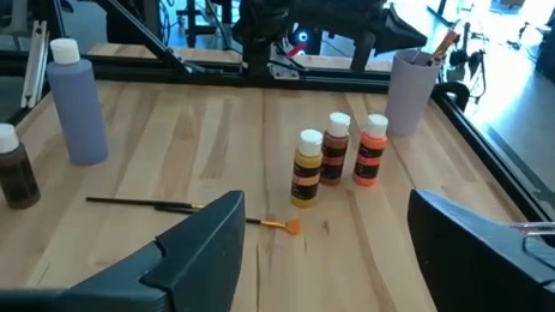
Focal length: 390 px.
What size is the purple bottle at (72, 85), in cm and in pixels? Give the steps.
True size: about 16.6 cm
Edge pixels: (63, 39), (89, 165)
Size in the image = sqrt((89 - 63)^2 + (165 - 39)^2) = 129 px
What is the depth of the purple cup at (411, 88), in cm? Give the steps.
True size: about 13.9 cm
Edge pixels: (402, 136), (418, 54)
Size in the image = sqrt((418 - 402)^2 + (136 - 54)^2) = 84 px
Depth = focal length * true size / size in the image = 390 * 13.9 / 84 = 64.5 cm
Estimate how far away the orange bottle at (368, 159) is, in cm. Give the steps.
True size: about 10.1 cm
Edge pixels: (362, 185), (380, 115)
Size in the image = sqrt((380 - 362)^2 + (185 - 115)^2) = 72 px
Depth = focal length * true size / size in the image = 390 * 10.1 / 72 = 54.7 cm
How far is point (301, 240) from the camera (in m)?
0.45
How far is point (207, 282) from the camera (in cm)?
7.1
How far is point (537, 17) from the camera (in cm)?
394.1
